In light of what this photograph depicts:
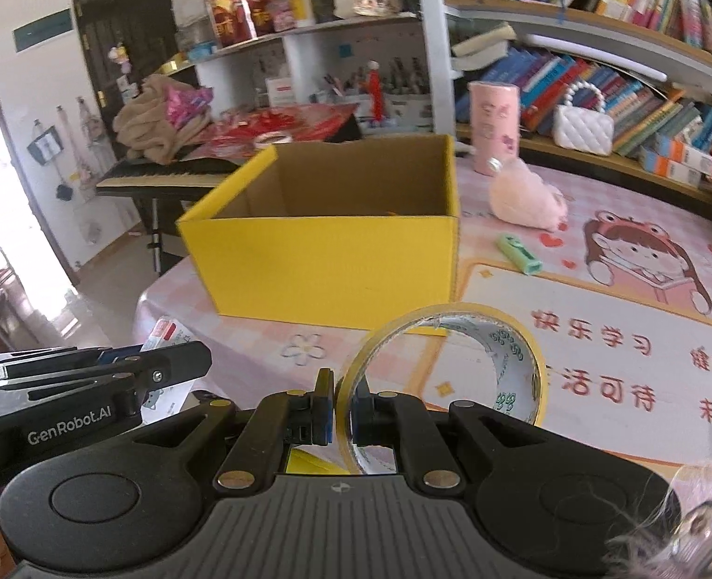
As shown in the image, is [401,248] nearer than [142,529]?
No

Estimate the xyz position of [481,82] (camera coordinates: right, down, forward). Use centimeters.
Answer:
(22.2, -35.9, 50.2)

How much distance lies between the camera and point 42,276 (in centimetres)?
178.8

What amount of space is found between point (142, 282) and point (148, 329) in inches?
66.26

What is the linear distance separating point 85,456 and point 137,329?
48.2cm

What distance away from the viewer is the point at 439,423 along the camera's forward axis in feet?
0.277

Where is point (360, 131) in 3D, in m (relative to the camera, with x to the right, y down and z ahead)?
(0.015, -0.400, 0.822)

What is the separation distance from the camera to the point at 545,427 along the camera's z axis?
0.224 metres

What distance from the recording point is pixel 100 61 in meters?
1.430

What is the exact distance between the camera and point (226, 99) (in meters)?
1.051

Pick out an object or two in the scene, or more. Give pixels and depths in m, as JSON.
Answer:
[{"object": "box", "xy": [328, 265], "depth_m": 0.282}, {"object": "plush toy", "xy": [524, 202], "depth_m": 0.399}, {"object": "tumbler", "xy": [494, 120], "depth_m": 0.503}, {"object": "small case", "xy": [519, 253], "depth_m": 0.363}]

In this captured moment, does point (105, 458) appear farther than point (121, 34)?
No

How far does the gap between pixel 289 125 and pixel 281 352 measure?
62.3 centimetres

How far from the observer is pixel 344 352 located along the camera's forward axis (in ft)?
1.006

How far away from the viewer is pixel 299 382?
28.8cm

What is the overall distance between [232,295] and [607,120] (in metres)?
0.724

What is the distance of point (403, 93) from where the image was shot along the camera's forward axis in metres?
0.817

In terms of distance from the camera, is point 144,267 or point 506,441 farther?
point 144,267
